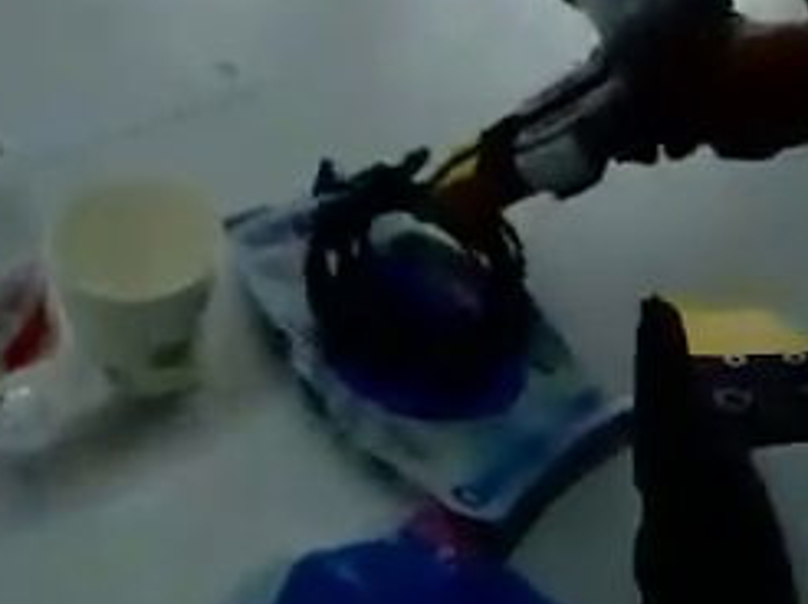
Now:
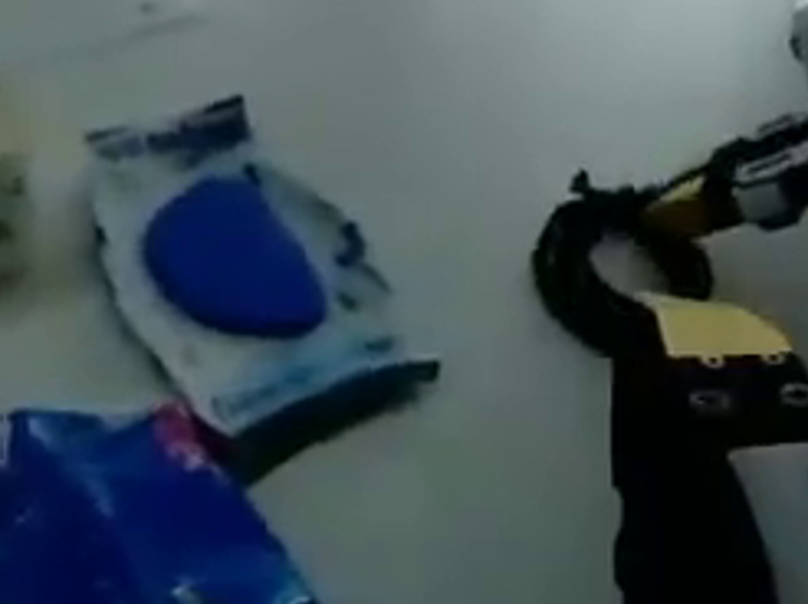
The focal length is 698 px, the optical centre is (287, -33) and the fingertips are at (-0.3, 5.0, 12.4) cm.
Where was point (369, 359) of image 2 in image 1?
[587, 417]
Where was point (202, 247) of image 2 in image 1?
[390, 335]
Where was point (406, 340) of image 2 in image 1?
[606, 391]
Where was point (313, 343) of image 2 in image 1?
[523, 412]
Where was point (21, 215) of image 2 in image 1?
[199, 330]
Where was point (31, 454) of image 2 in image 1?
[321, 598]
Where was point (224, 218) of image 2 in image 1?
[402, 300]
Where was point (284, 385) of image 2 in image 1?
[521, 461]
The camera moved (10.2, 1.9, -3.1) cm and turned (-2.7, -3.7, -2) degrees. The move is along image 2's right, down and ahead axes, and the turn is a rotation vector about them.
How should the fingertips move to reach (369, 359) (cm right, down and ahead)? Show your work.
Match in image 1: (587, 417)
Lens distortion: too large to triangulate
Estimated depth ~ 26.5 cm
Right of the camera ~ 3.6 cm
Down from the camera ~ 16.9 cm
Offset = (right, down, depth) - fingertips = (3.6, 16.9, 26.5) - (-0.3, 5.0, 12.4) = (3.9, 11.9, 14.1) cm
If I closed now, would that point be between the fingertips? no
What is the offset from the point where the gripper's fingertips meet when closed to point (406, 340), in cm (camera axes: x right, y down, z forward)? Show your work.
Match in image 1: (606, 391)
Lens distortion: too large to triangulate
Estimated depth ~ 28.3 cm
Right of the camera ~ 5.5 cm
Down from the camera ~ 17.1 cm
Offset = (right, down, depth) - fingertips = (5.5, 17.1, 28.3) - (-0.3, 5.0, 12.4) = (5.8, 12.1, 15.9) cm
If I closed now, would that point be between the fingertips? no
